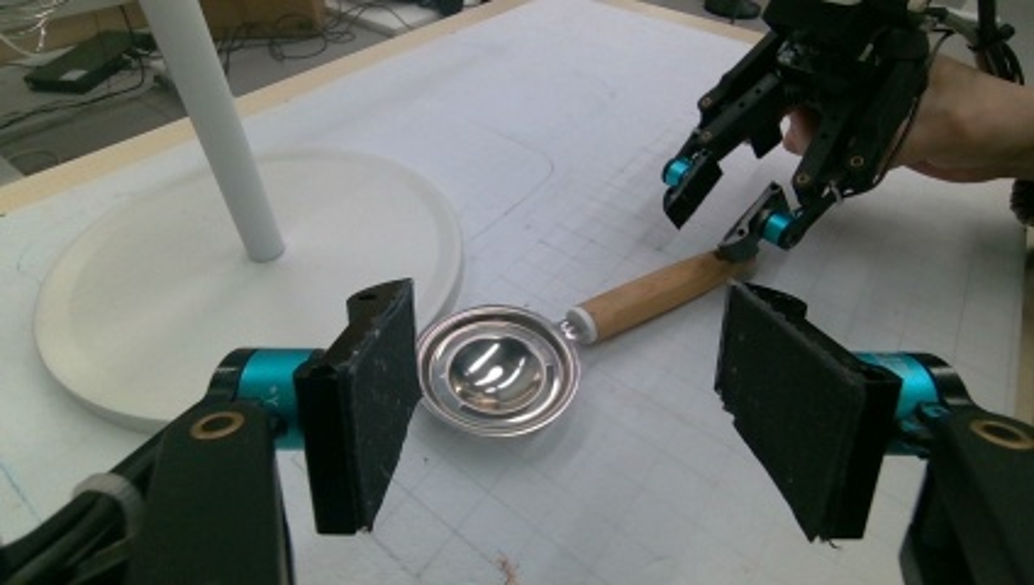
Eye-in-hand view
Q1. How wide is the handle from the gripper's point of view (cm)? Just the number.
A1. 2.0

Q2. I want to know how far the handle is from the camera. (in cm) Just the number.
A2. 27.0

